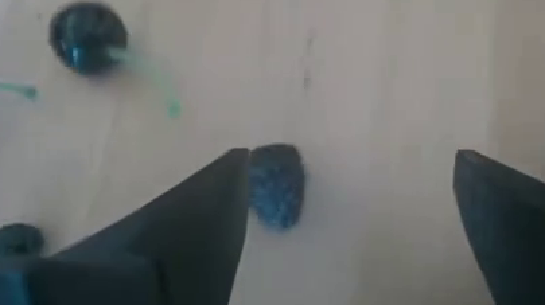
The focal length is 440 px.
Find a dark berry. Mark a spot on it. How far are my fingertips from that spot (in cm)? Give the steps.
Where the fingertips would meet: pixel (347, 179), depth ~ 10.9 cm
Dark berry: pixel (276, 186), depth ~ 13.7 cm
Ahead = object depth - fingertip depth = 13.7 - 10.9 = 2.8 cm
Right of the fingertips ~ -1.9 cm
Down from the fingertips ~ 0.7 cm
Distance = sqrt(ahead**2 + right**2 + down**2) = sqrt(2.8**2 + (-1.9)**2 + 0.7**2) = 3.5 cm
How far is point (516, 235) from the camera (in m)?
0.083
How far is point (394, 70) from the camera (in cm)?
16.8
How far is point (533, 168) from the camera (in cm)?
16.3
